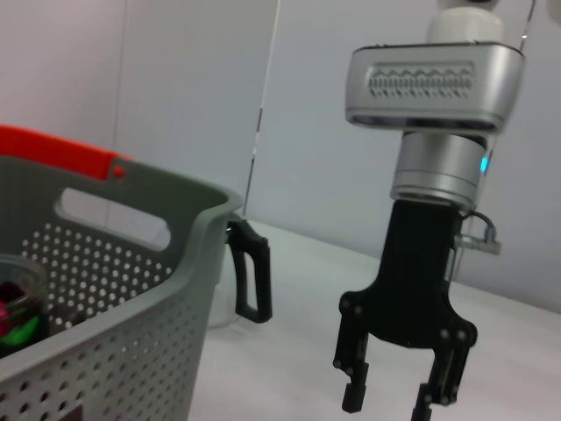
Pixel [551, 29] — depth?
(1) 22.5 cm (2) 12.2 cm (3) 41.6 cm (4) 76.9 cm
(4)

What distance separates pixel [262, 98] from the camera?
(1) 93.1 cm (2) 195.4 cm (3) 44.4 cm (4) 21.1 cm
(1)

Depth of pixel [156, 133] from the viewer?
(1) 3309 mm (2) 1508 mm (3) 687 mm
(3)

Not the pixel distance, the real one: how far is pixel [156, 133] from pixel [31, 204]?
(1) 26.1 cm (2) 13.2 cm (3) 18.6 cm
(1)

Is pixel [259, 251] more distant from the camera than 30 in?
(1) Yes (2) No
(2)

